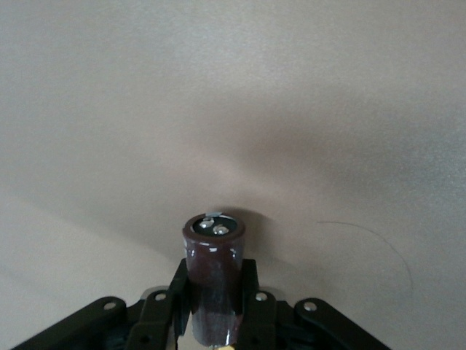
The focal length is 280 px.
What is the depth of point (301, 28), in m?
0.129
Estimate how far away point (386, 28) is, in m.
0.122
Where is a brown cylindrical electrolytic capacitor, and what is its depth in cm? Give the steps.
Position in the image: (214, 235)
Edge pixels: (189, 279), (240, 279)
Apparent size = 240 - 189 = 51 px
Actual size ≈ 2.4 cm
Depth = focal length × actual size / apparent size = 280 × 2.4 / 51 = 13.2 cm
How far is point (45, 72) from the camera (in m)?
0.161
